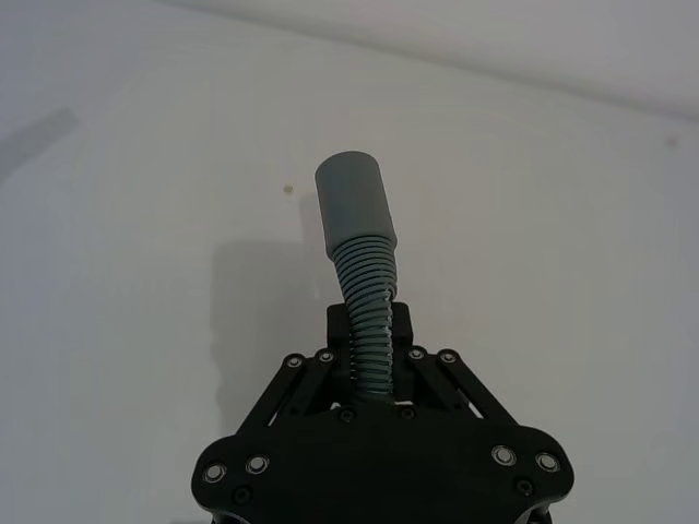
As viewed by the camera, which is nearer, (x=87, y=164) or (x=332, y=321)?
(x=332, y=321)

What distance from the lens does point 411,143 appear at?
0.833ft

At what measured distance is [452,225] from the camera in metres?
0.229

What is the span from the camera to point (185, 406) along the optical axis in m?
0.176

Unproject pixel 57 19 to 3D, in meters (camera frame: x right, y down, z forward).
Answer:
(-0.191, -0.158, 0.276)

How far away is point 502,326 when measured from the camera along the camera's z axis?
203mm

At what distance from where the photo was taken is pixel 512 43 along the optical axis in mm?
292

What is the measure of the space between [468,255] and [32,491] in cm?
20.9

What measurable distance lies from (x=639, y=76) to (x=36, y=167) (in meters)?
0.379

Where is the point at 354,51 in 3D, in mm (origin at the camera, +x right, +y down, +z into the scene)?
(2, -142, 288)

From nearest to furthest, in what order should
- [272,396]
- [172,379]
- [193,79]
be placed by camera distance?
[272,396]
[172,379]
[193,79]

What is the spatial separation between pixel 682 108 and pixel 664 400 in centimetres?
21.2

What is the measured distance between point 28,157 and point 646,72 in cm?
38.6

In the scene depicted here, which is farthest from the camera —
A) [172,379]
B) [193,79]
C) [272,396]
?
[193,79]

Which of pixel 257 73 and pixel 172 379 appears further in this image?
pixel 257 73

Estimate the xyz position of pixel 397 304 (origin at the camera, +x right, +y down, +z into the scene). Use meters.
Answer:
(0.017, 0.016, 0.161)

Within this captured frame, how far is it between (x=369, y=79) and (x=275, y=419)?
22.7 centimetres

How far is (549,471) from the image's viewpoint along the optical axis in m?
0.100

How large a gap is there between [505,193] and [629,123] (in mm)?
115

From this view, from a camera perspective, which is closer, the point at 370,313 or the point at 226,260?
the point at 370,313

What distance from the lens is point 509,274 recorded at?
0.217 m

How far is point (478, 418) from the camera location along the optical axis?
0.377ft

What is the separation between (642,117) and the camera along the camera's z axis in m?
0.283
